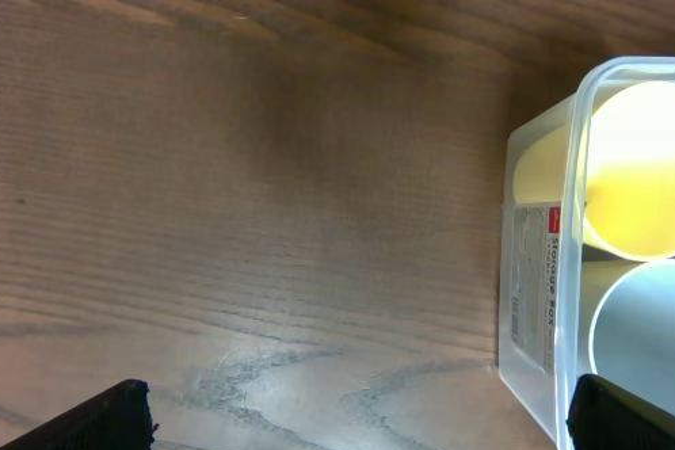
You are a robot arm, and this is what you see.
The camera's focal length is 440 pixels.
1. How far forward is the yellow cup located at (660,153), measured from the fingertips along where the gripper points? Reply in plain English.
14.5 cm from the fingertips.
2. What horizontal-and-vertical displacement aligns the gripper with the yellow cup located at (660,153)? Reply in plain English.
Move 15.4 cm right and 1.8 cm up to align with the yellow cup located at (660,153).
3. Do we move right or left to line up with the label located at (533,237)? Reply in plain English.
My answer: right.
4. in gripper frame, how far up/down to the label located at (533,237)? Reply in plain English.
The up/down move of the end effector in its own frame that lines it up with the label located at (533,237) is 2.4 cm down.
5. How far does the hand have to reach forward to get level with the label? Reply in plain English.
About 13.4 cm, forward only.
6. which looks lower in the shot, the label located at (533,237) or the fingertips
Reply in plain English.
The fingertips are lower in the shot.
